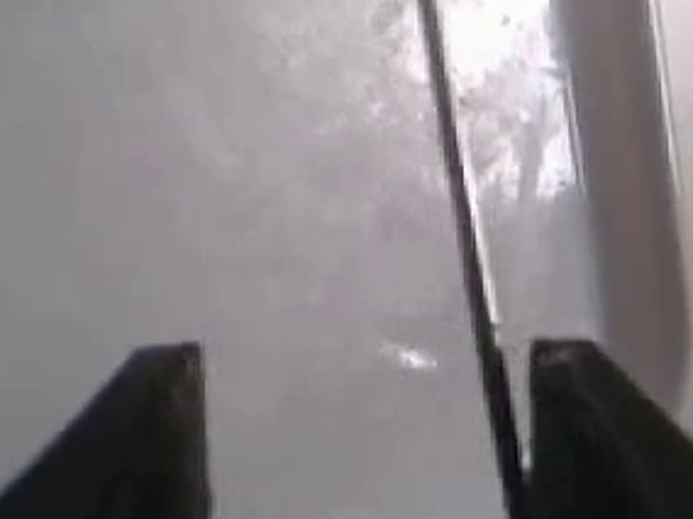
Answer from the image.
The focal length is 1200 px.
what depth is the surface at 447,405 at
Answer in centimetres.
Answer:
20
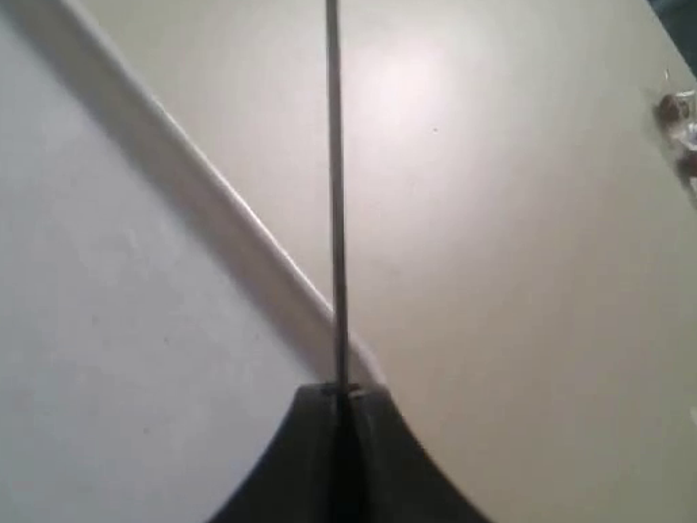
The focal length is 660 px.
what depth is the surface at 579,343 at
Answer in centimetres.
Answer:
37
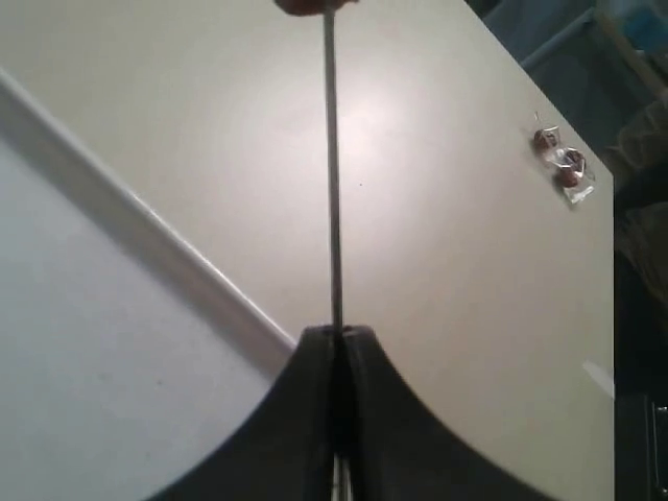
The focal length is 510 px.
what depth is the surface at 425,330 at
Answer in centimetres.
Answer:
33
